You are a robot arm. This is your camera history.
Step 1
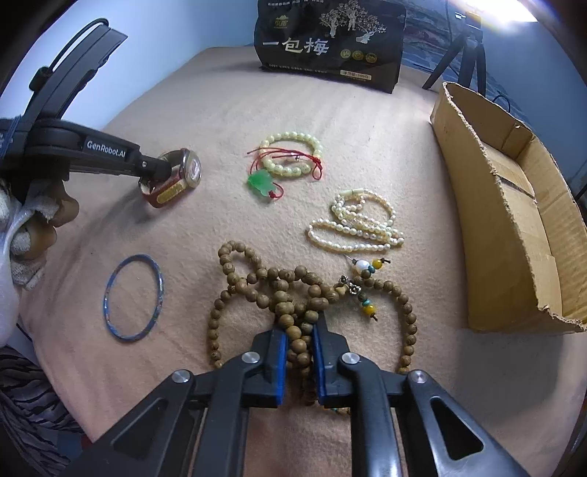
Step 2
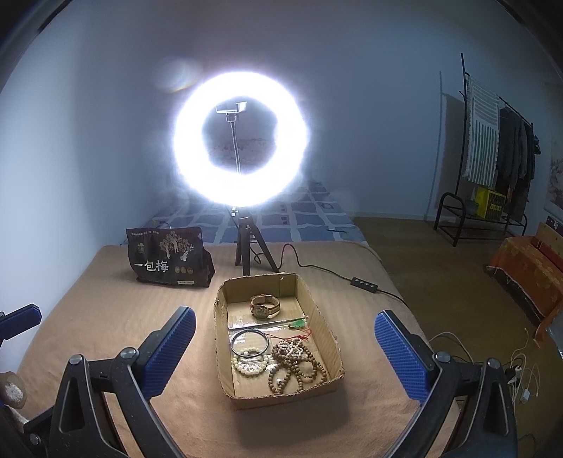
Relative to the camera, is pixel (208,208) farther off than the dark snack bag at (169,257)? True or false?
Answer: true
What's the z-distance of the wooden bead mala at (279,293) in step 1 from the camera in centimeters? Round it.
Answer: 12 centimeters
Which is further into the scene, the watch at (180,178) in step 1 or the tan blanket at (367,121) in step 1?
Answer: the tan blanket
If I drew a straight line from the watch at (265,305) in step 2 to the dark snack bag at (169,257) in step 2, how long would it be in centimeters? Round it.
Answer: 27 centimeters
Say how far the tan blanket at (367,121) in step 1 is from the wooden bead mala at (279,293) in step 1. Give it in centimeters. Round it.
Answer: 21 centimeters
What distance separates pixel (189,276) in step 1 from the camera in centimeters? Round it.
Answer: 14 centimeters
